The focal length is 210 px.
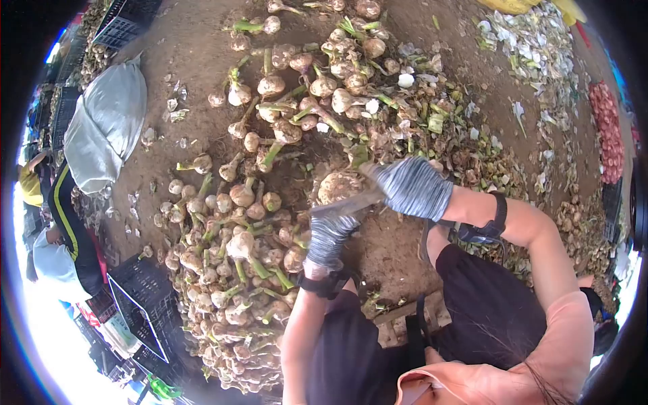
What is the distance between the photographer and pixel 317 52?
0.42m

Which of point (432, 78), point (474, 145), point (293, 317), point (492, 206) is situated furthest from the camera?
point (474, 145)

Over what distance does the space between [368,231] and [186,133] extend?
631mm

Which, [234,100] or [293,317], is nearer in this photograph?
[293,317]

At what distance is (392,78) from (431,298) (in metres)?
0.66

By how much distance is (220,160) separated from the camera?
0.53 meters

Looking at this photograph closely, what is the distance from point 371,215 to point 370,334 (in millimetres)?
303

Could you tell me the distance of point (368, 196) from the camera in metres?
0.28

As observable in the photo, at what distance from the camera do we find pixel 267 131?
0.50m

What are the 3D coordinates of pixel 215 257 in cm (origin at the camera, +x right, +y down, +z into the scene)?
(-28.8, 12.9, 44.8)

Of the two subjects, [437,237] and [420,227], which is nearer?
[437,237]

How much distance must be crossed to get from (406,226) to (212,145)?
1.957 feet

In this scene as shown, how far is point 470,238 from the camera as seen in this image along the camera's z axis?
291mm

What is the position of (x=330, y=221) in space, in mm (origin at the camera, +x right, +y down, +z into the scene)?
(-1, 22, 306)

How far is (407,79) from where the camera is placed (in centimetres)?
41.4

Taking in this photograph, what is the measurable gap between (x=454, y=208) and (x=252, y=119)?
50.5cm

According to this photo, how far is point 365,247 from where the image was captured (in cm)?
55.9

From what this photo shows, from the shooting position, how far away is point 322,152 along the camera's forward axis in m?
0.50

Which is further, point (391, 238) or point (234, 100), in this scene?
point (391, 238)

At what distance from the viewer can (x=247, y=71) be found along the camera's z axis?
44.9cm

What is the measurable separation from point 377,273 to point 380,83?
51.7 centimetres

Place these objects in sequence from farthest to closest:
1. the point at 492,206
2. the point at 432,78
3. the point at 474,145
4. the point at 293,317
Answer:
the point at 474,145 > the point at 432,78 > the point at 293,317 > the point at 492,206

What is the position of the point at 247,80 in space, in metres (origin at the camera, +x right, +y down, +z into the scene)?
(-0.230, -0.346, 0.461)
